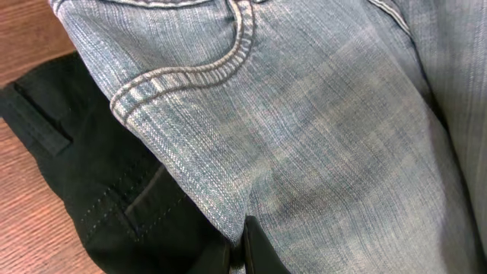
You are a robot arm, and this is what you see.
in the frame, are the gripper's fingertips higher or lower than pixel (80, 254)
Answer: In the frame, the gripper's fingertips appear higher than pixel (80, 254).
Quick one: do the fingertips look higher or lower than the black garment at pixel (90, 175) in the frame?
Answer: The fingertips are lower in the frame.
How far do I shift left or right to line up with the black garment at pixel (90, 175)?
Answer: It comes to 80mm to the left.
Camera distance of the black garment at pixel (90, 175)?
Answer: Its depth is about 130mm.
